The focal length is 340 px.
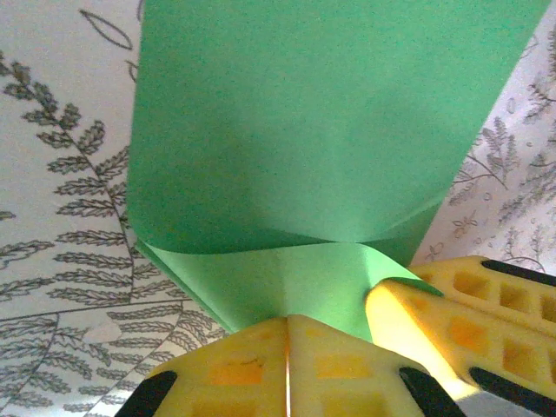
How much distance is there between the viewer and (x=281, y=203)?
0.085m

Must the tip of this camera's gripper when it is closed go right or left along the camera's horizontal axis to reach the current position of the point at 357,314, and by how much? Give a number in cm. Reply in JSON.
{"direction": "right", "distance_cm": 2.5}

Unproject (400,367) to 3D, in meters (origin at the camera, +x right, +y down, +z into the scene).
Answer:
(0.022, 0.030, 0.063)

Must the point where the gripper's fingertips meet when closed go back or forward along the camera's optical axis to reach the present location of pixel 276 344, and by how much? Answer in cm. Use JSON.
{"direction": "back", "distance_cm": 2.0}

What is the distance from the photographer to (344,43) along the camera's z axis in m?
0.075

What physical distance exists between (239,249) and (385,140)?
0.165ft

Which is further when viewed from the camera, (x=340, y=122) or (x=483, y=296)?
(x=483, y=296)

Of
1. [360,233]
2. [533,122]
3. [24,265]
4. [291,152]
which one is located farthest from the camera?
[533,122]

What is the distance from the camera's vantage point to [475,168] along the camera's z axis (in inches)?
4.91

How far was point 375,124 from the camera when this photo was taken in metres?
0.090

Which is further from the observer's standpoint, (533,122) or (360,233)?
(533,122)

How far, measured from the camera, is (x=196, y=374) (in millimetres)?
63

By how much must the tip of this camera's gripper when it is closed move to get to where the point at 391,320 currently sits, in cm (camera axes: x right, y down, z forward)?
(3.3, 0.0, 1.1)

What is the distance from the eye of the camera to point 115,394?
0.082m

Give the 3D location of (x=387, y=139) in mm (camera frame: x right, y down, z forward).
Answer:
(30, -20, 95)

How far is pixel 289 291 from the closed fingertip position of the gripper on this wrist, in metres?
0.011

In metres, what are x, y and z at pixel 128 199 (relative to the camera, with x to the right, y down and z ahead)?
(-0.029, -0.002, 0.065)

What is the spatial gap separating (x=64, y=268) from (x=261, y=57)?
56 millimetres

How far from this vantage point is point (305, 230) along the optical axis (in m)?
0.093

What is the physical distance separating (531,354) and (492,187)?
0.072 m

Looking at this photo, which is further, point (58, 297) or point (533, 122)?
point (533, 122)

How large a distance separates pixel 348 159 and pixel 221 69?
0.137 feet

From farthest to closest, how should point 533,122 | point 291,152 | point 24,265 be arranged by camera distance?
point 533,122 > point 291,152 > point 24,265

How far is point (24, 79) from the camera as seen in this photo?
0.050m

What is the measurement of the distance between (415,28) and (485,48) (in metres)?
0.031

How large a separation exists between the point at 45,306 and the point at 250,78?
0.060 meters

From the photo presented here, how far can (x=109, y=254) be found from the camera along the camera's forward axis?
0.220 feet
